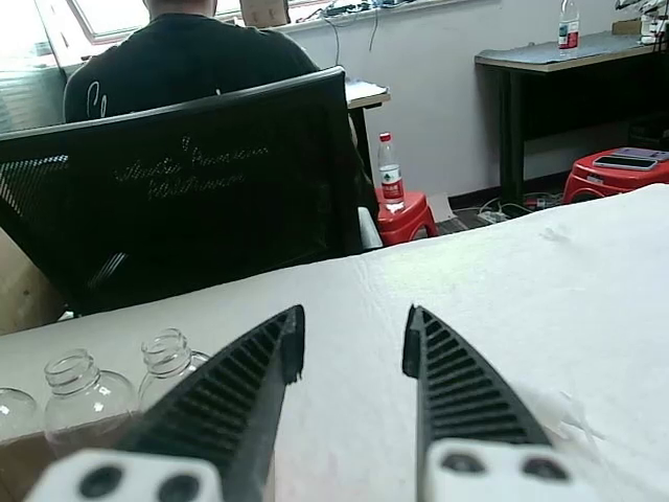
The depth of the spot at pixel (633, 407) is one foot.
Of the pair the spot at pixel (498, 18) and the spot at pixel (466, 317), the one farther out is the spot at pixel (498, 18).
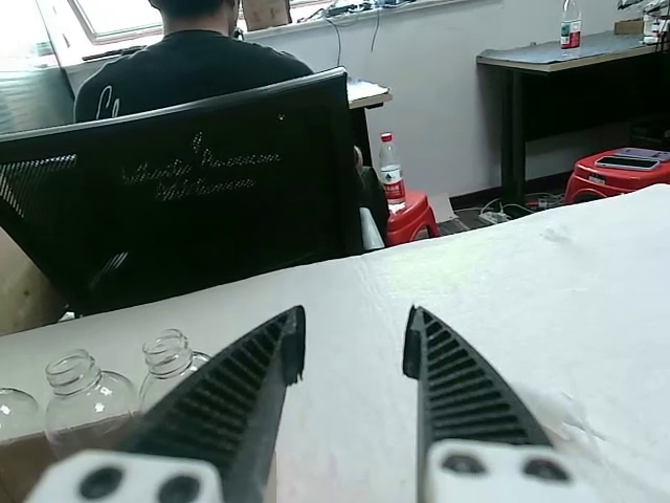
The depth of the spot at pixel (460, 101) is seven feet.
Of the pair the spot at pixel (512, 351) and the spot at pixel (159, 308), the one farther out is the spot at pixel (159, 308).
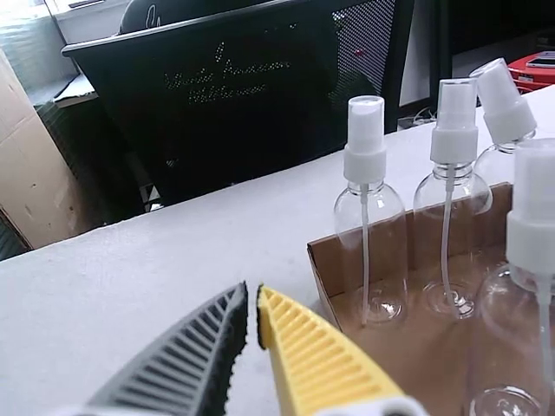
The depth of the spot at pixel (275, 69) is two feet.
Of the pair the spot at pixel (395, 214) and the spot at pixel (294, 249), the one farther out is the spot at pixel (294, 249).
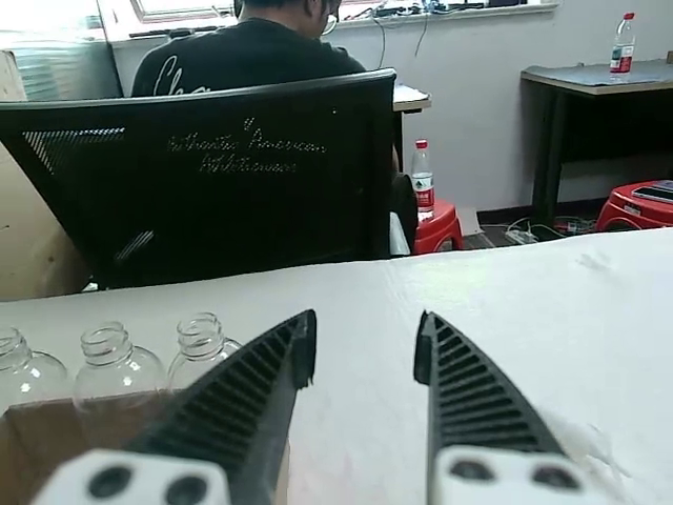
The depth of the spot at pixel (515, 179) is seven feet.
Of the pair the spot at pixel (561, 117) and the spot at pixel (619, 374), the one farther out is the spot at pixel (561, 117).
